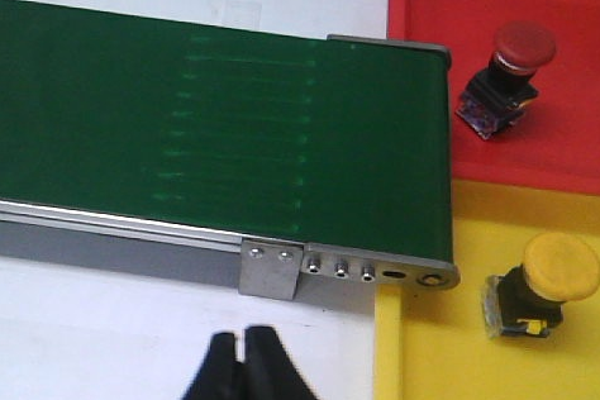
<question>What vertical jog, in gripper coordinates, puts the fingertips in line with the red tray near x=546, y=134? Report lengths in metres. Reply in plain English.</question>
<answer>The TCP, moving up or down in gripper coordinates to center on the red tray near x=546, y=134, needs to go 0.036m down.</answer>
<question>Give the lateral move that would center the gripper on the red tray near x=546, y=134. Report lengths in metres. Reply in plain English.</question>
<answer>Seen from the wrist camera, the red tray near x=546, y=134 is offset from the fingertips by 0.219m right.</answer>
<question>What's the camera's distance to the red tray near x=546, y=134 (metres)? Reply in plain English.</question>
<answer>The distance from the camera to the red tray near x=546, y=134 is 0.447m.</answer>
